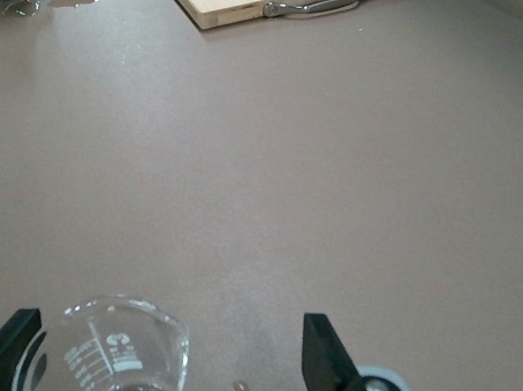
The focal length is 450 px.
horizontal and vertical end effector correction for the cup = left: 3.0 centimeters, then down: 2.6 centimeters
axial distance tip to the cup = 1.1 centimeters
